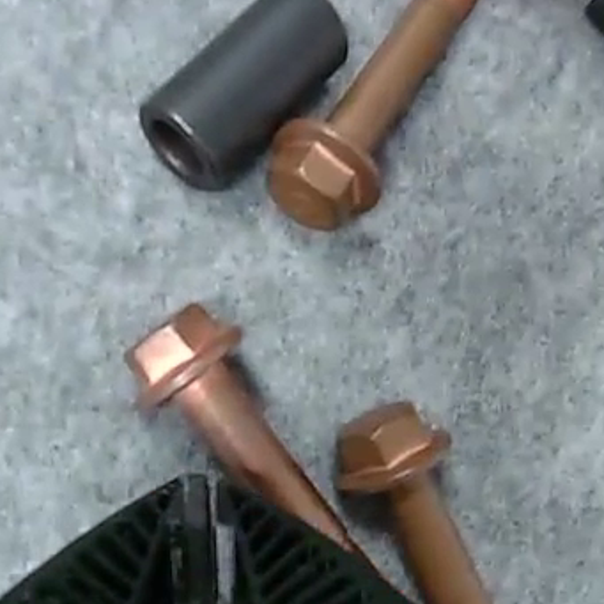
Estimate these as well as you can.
Q1. How much is the width of the loose black sleeve at (243,78), in meters? Just the number.
A1. 0.016

Q2. How long is the loose black sleeve at (243,78), measured along its longest visible side, in meters? Just the number.
A2. 0.037

Q3. What distance is there between the loose black sleeve at (243,78) and the loose copper bolt at (209,394), in meters? Just the number.
A3. 0.048

